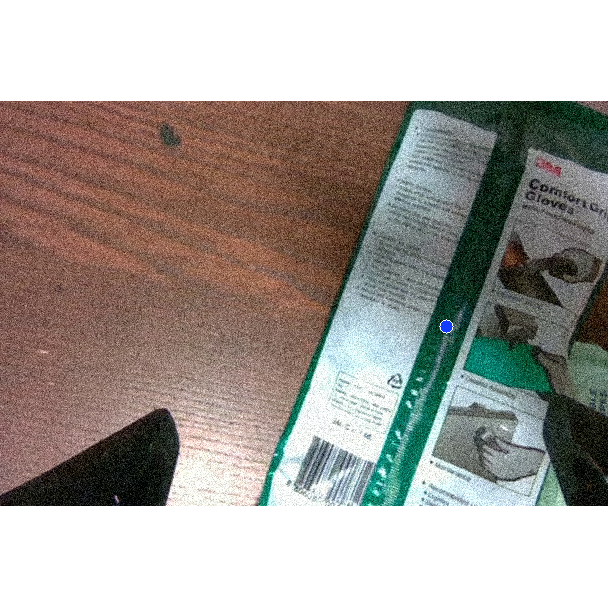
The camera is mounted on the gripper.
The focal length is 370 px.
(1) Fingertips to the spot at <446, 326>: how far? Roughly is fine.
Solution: 0.11 m
